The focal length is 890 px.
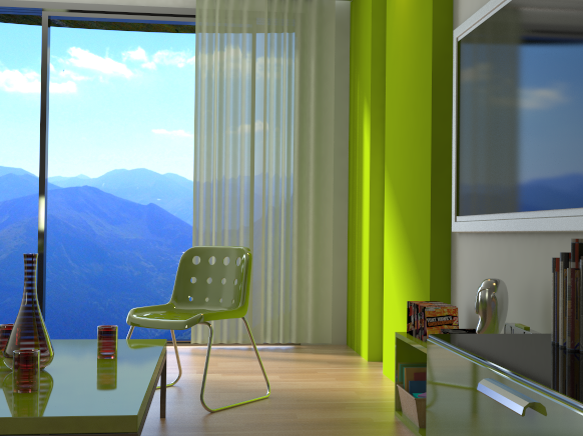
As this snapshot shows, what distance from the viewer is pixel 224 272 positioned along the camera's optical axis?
4600 mm

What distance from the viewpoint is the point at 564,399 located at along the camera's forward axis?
133 cm

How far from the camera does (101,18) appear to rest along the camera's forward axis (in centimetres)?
656

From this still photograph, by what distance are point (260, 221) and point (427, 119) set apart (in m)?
2.41

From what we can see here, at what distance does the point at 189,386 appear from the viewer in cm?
478

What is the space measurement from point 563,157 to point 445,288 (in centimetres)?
150

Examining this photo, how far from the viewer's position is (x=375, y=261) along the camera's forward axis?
18.9ft

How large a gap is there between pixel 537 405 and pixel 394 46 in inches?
152

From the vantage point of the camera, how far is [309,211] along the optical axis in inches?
256

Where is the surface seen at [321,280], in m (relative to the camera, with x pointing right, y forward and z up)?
(0.22, 6.51, -0.46)

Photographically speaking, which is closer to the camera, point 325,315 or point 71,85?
point 325,315

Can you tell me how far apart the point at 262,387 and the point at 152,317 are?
2.61ft

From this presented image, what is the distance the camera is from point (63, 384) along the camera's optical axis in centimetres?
279

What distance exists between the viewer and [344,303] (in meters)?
6.65

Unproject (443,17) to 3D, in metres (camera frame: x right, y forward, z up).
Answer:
(0.72, 4.20, 0.96)

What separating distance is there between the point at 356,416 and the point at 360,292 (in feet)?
6.92

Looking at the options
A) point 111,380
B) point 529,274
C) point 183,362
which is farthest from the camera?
point 183,362

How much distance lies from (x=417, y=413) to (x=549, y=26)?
167cm

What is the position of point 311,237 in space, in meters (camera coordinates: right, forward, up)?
(0.14, 6.49, -0.14)

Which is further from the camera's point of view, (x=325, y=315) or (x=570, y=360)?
(x=325, y=315)

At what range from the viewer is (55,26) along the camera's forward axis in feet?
41.0

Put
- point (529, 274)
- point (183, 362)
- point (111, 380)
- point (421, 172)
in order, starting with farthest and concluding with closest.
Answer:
point (183, 362) > point (421, 172) > point (529, 274) > point (111, 380)

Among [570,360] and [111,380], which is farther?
[111,380]
